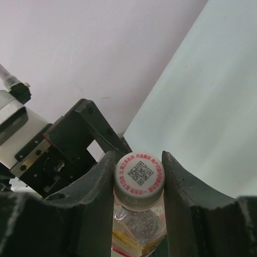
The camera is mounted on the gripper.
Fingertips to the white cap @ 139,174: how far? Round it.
The gap from the gripper tips to the white cap @ 139,174 is around 0.03 metres.
